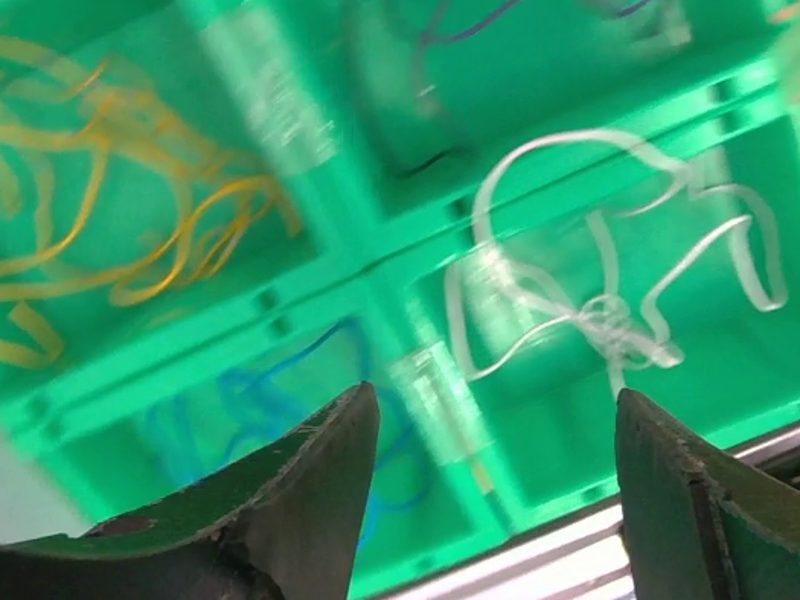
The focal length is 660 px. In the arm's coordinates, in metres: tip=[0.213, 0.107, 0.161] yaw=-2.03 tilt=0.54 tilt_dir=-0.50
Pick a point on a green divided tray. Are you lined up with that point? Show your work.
Green divided tray: at (148, 437)
Spot straight below the gripper: (484, 246)
Offset right in the picture ≈ -0.159 m
Offset up in the picture ≈ -0.093 m
Picture right, in the arm's axes = (cos(yaw), sin(yaw)) = (cos(-2.03), sin(-2.03)) = (-0.443, -0.896)
Picture up, in the arm's axes = (-sin(yaw), cos(yaw)) = (0.896, -0.443)
Move = offset right × picture right + offset up × picture up = -0.159 × (-0.443, -0.896) + (-0.093) × (0.896, -0.443) = (-0.013, 0.184) m
Target = tip + move = (0.213, 0.107) + (-0.013, 0.184) = (0.200, 0.291) m
Length of the move = √((-0.013)² + 0.184²) = 0.184 m
Lined up (within 0.02 m)? 0.184 ≥ 0.02, so no
